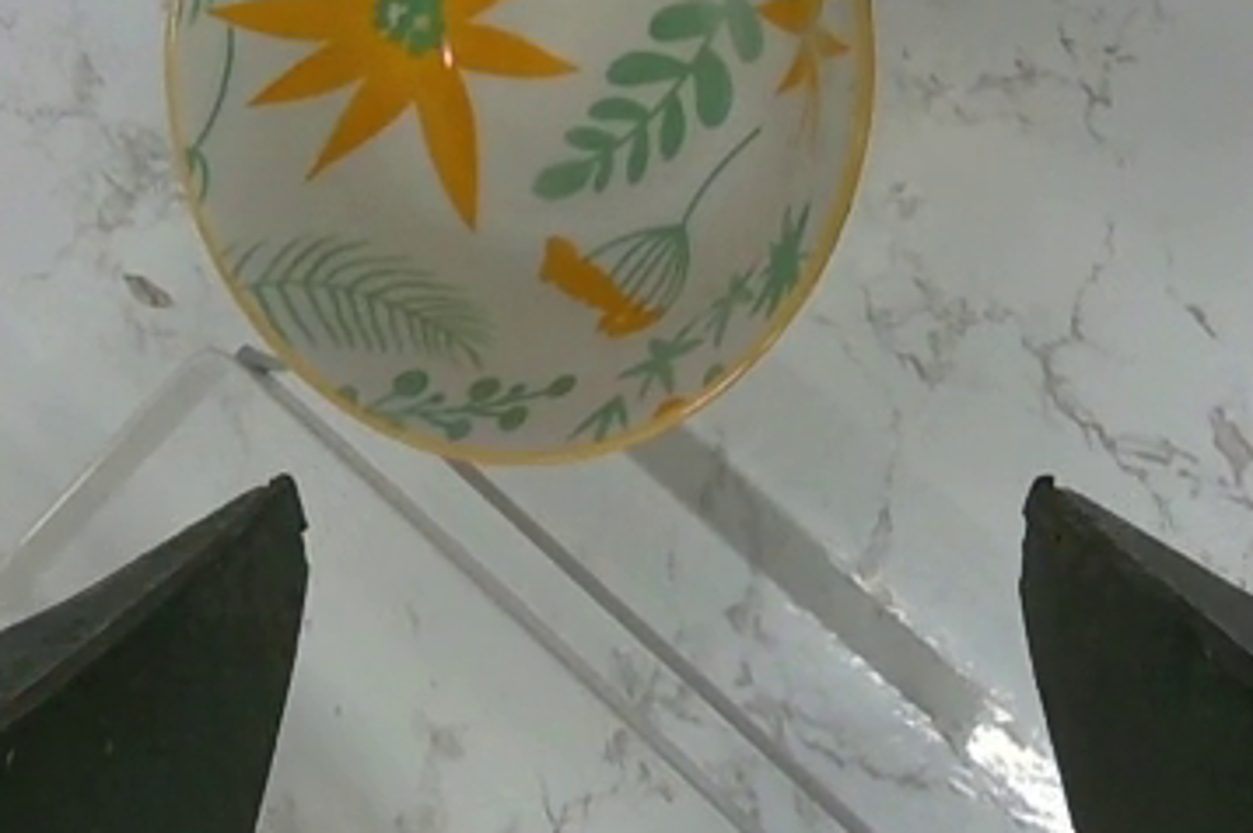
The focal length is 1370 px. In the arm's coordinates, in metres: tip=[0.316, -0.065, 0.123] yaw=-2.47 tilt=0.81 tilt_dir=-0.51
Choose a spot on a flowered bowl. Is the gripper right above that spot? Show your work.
Flowered bowl: pixel (523, 71)
Spot straight below the gripper: (887, 368)
Gap right in the image ≈ -0.066 m
Gap up in the image ≈ 0.055 m
Image right, in the arm's axes = (cos(yaw), sin(yaw)) = (cos(-2.47), sin(-2.47)) = (-0.783, -0.622)
Image up, in the arm's axes = (-sin(yaw), cos(yaw)) = (0.622, -0.783)
Move = gap right × image right + gap up × image up = -0.066 × (-0.783, -0.622) + 0.055 × (0.622, -0.783) = (0.086, -0.002) m
New position = tip + move = (0.316, -0.065) + (0.086, -0.002) = (0.402, -0.067) m
Distance to move = √(0.086² + (-0.002)²) = 0.086 m
Lined up (within 0.02 m)? 0.086 ≥ 0.02, so no
